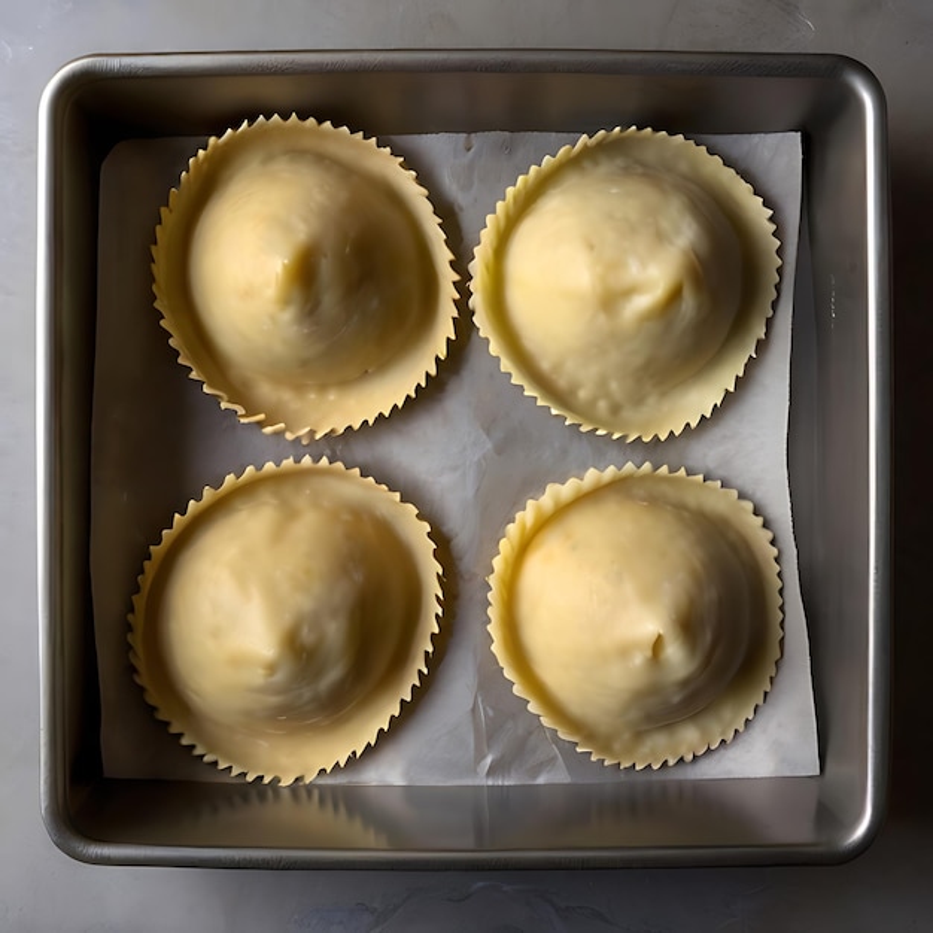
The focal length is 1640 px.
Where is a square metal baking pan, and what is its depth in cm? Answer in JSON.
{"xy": [813, 462], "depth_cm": 47.2}
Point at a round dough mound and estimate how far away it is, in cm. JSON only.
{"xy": [304, 277], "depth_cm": 44.2}
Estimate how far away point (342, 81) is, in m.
0.446
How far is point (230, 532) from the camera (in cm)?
45.9
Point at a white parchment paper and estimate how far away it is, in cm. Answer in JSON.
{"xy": [431, 467], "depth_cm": 47.6}
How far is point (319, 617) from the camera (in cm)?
44.7
